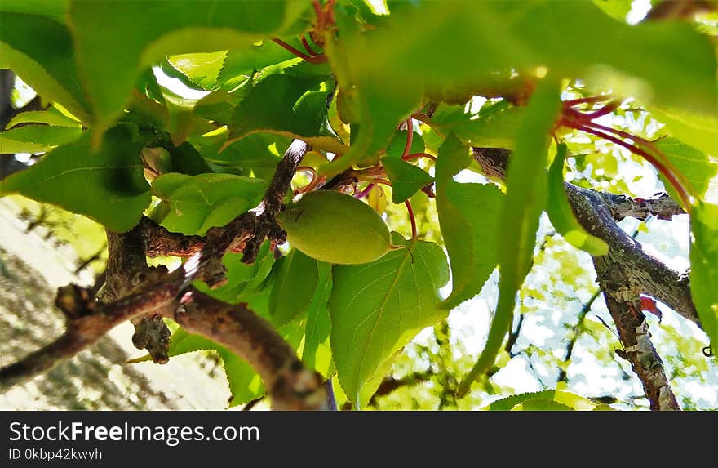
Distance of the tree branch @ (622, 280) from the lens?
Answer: Approx. 35.7 cm.
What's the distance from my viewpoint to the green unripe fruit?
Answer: Approx. 26.5 cm.
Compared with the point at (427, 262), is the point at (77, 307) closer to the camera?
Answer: Yes.
